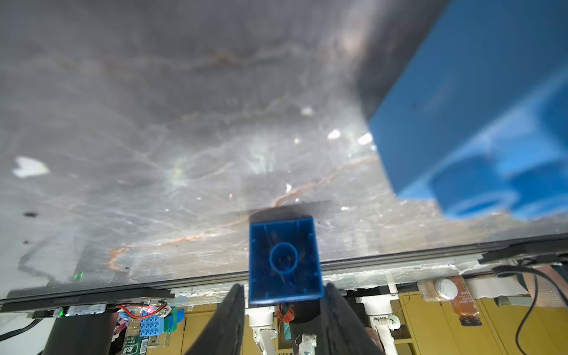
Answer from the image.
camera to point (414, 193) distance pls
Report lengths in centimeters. 3.8 cm
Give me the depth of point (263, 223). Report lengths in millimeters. 94 mm
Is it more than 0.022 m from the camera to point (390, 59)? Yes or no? yes
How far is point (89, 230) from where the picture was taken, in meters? 0.087 m
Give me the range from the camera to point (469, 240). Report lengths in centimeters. 17.9 cm
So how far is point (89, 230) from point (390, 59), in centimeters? 12.3 cm
